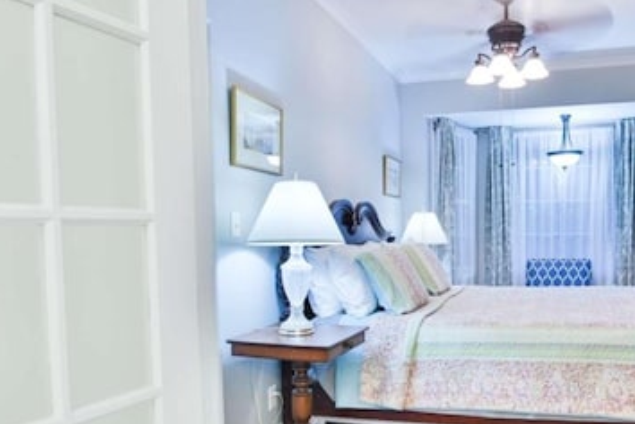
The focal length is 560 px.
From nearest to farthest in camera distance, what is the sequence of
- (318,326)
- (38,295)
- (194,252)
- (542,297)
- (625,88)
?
1. (38,295)
2. (194,252)
3. (318,326)
4. (542,297)
5. (625,88)

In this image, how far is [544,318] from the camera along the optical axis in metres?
2.72

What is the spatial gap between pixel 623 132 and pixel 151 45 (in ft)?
17.8

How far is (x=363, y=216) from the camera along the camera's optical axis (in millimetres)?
4165

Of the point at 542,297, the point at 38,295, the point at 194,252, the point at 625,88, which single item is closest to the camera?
the point at 38,295

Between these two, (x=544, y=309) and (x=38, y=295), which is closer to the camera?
(x=38, y=295)

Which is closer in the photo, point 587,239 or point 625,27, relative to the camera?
point 625,27

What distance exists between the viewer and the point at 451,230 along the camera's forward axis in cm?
561

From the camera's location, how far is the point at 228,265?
271 cm

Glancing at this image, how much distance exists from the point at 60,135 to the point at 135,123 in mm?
162

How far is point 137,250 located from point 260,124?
1.97m

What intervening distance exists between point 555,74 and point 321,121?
246cm

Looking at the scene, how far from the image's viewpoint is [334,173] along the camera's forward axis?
3.97m

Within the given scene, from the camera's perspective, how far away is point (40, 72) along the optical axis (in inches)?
37.1

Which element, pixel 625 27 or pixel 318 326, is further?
pixel 625 27

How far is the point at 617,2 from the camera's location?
11.9 feet

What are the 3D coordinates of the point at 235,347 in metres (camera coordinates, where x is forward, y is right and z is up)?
(2.52, -0.35, -0.60)

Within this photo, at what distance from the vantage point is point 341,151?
4.11 metres

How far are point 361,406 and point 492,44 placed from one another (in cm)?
256

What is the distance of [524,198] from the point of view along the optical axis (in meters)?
5.81

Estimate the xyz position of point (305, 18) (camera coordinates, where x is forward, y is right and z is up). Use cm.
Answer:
(358, -5, 115)

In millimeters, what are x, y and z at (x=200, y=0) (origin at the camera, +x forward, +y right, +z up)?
(1346, -246, 457)

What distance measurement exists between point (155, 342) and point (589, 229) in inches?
214
